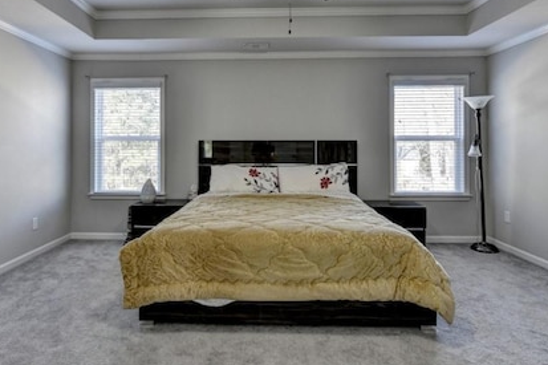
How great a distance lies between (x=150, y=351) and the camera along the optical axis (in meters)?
2.43

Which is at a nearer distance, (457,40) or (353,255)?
(353,255)

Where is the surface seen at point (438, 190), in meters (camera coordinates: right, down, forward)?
(2.01, 0.08, 5.10)

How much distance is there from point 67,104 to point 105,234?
1.72 meters

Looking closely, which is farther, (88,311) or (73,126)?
(73,126)

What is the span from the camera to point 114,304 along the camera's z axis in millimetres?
3079

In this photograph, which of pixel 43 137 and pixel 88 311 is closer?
pixel 88 311

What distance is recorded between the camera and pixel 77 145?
4925mm

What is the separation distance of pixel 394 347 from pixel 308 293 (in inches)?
22.9

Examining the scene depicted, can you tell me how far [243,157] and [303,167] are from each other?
2.59 ft

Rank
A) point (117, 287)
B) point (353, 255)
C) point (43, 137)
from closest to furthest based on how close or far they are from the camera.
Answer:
1. point (353, 255)
2. point (117, 287)
3. point (43, 137)

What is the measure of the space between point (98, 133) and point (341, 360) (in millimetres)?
4008

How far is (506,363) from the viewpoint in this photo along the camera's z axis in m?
2.43

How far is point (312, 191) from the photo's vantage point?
14.7ft

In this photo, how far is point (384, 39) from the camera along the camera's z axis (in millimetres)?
4347

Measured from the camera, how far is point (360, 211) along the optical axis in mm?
3498

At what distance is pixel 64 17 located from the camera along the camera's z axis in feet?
11.3

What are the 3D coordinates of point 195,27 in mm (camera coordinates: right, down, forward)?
(-858, -1700, 4160)

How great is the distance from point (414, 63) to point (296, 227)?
3.25 m

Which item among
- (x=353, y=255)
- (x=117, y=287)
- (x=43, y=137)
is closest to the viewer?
(x=353, y=255)

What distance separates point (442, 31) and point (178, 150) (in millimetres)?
3325

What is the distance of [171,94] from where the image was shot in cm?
490

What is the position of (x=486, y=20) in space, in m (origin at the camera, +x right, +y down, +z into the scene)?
(2.07, -1.60, 3.93)
